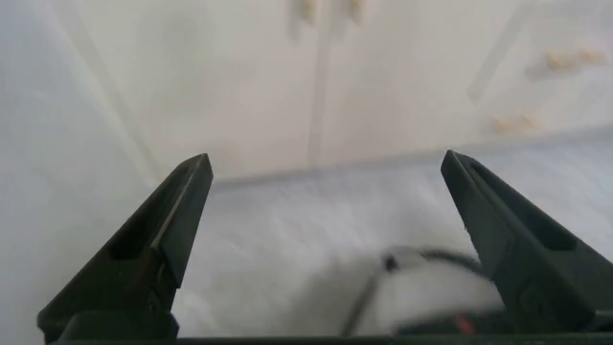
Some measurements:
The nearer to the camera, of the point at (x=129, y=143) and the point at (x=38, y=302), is the point at (x=38, y=302).
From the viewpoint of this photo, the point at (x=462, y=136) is 915 millimetres away.
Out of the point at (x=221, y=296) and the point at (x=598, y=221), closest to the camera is the point at (x=221, y=296).
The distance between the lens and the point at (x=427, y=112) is 794 millimetres.
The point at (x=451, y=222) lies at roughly 948 millimetres from the camera.
